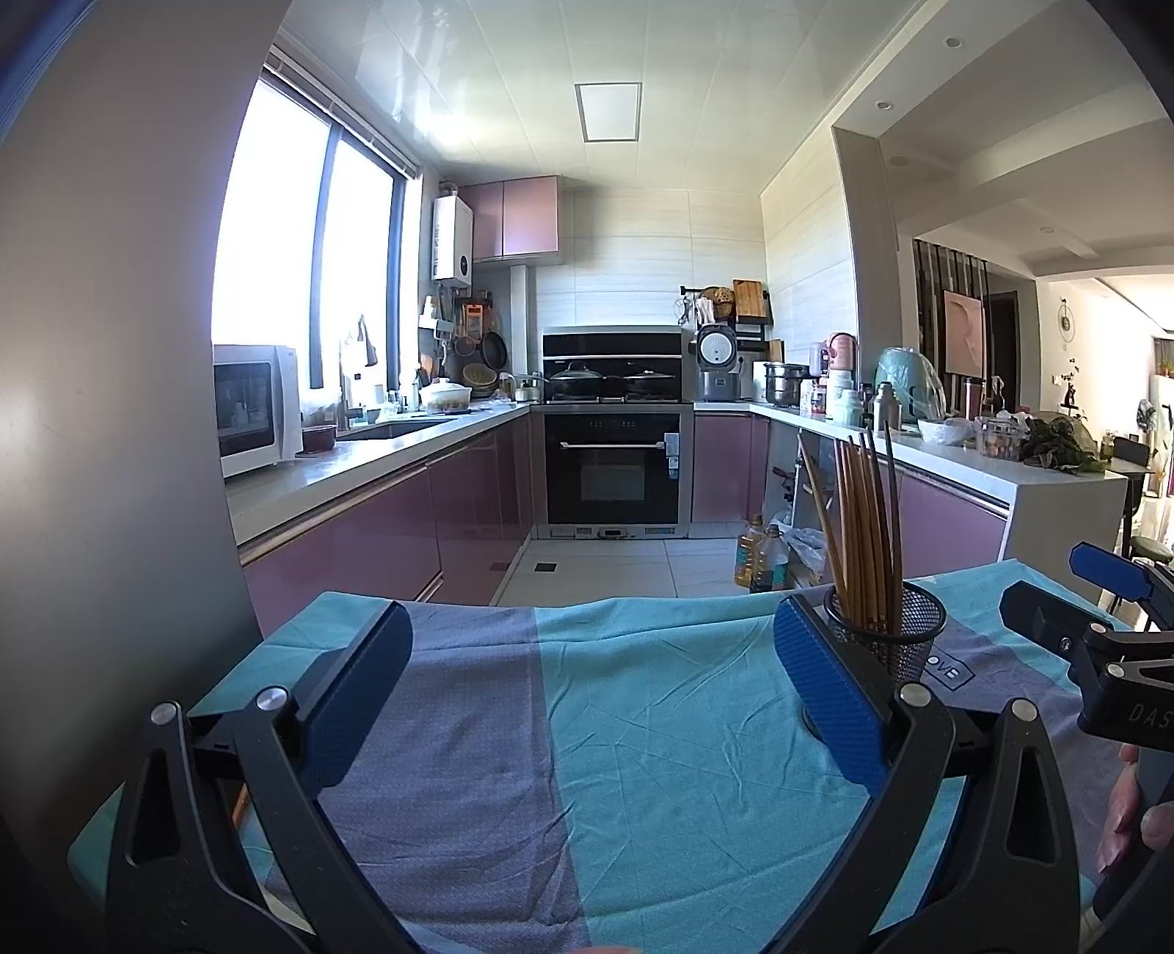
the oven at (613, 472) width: 84.0 cm
